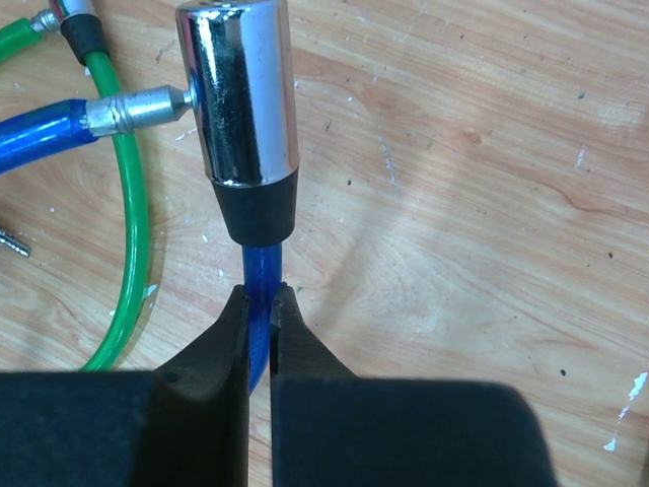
Prompt: What's the distance from my viewpoint to the spot at pixel (640, 89) in m? Number only.
Response: 0.216

Prompt: Estimate, in the real 3D scene, the distance from the spot at pixel (647, 368) to the spot at pixel (149, 361). [m] Number only.
Response: 0.255

Prompt: For this image, determine the depth of the spot at pixel (318, 36). [m] Number only.
Response: 0.225

